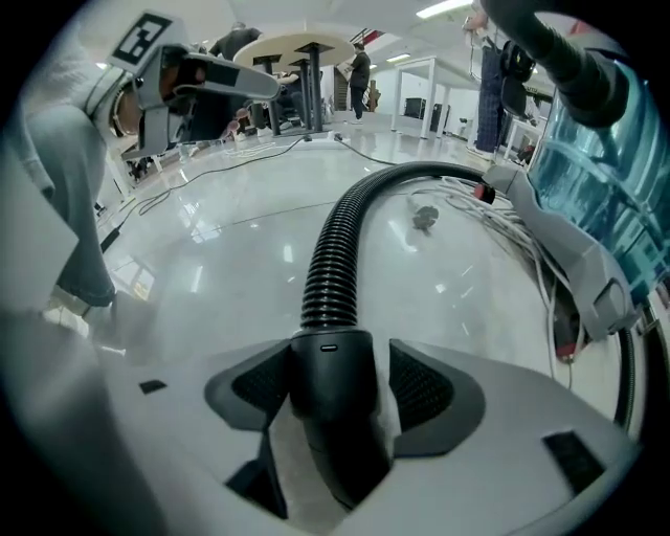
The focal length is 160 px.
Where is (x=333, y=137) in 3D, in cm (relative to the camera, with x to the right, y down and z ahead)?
(-1.8, -52.2, 54.9)

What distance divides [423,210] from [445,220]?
0.059 m

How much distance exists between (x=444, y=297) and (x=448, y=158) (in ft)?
2.683

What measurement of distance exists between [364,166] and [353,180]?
112 millimetres

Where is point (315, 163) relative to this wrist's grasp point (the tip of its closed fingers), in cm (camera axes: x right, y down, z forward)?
(-5.7, -34.1, 30.0)

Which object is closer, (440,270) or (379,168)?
(440,270)

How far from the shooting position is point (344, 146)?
0.546 m

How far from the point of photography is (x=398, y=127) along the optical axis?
1.378m

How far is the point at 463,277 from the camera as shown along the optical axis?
0.152 meters

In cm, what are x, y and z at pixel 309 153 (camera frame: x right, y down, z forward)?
(-10.6, -41.3, 51.3)

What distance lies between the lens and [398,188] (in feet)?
0.972

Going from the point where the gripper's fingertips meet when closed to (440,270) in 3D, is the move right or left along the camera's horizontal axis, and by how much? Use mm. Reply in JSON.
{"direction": "right", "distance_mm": 123}

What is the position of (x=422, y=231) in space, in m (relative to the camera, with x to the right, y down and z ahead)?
(0.120, -0.046, 0.206)

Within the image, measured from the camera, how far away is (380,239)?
7.79 inches

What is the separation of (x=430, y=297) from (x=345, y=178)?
0.293 m

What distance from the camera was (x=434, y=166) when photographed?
31.6 cm

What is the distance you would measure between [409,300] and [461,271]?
83 mm

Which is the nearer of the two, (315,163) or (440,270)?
(440,270)

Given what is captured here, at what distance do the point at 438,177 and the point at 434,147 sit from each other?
83.4cm

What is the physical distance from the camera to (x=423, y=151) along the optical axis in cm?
62.4

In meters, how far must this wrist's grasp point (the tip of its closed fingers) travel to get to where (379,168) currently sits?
0.421

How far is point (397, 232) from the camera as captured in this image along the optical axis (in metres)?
0.204

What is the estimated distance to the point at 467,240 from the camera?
0.631 feet
